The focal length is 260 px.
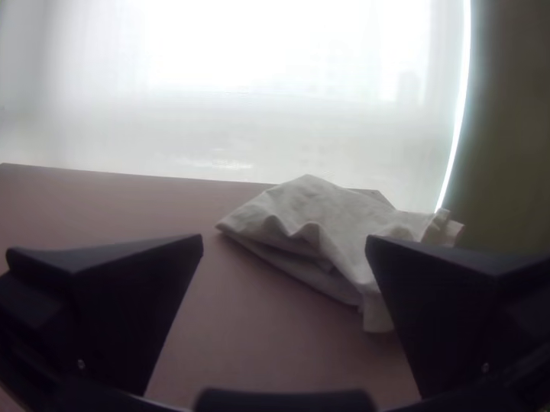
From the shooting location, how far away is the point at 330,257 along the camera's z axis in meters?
0.26

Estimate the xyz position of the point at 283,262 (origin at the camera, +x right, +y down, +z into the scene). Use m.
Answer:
(0.009, 0.069, 0.311)

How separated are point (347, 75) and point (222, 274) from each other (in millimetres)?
552

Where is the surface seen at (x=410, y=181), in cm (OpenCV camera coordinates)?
(40.4, -6.6, 70.8)

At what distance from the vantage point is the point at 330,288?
0.895ft

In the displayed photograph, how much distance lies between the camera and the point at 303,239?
29.8cm

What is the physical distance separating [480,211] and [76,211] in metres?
1.03

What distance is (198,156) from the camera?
66.9 cm

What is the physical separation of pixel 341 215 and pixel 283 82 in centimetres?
40.8

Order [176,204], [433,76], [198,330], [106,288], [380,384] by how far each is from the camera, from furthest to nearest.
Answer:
[433,76] > [176,204] > [198,330] > [380,384] > [106,288]

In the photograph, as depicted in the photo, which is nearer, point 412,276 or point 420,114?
point 412,276

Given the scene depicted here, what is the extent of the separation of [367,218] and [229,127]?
44.6 centimetres

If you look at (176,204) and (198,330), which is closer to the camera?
(198,330)

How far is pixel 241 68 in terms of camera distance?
576mm

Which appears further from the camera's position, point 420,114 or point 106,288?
point 420,114

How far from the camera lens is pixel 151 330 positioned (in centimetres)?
7.0

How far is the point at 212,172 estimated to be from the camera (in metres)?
0.69

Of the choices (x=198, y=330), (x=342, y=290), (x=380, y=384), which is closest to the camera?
(x=380, y=384)

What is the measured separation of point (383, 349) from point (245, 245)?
212 millimetres

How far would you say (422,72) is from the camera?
570mm

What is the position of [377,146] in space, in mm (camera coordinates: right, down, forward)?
(280, -159, 662)

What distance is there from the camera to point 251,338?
0.725 feet

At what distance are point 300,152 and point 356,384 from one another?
0.57 metres
